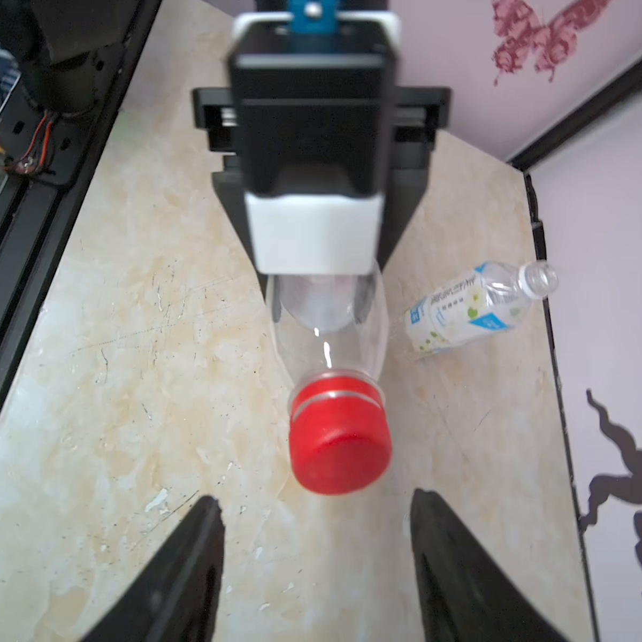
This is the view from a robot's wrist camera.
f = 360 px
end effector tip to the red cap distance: 2.4 cm
